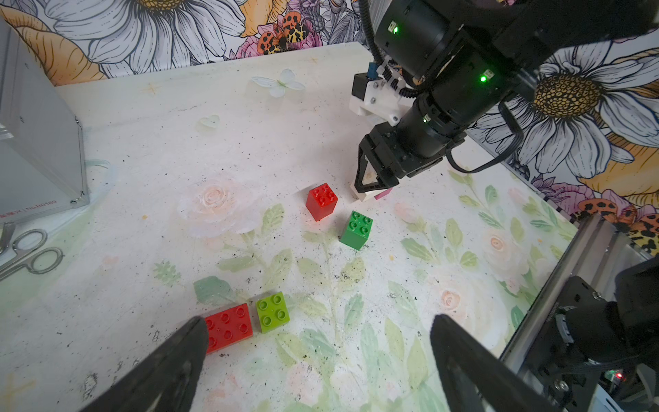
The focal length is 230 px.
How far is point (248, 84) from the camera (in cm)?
49.8
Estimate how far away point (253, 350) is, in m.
0.25
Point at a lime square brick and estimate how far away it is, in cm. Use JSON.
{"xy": [271, 306], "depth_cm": 25.6}
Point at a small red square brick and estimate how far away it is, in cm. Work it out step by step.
Position in the image: (321, 199)
Endpoints: (307, 209), (334, 194)
Size in pixels = √((334 - 307)² + (209 - 194)²) = 31 px
Physical size ≈ 4.7 cm
Distance from the camera = focal length · physical size / size in pixels = 230 · 4.7 / 31 = 34.9 cm
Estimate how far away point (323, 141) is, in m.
0.45
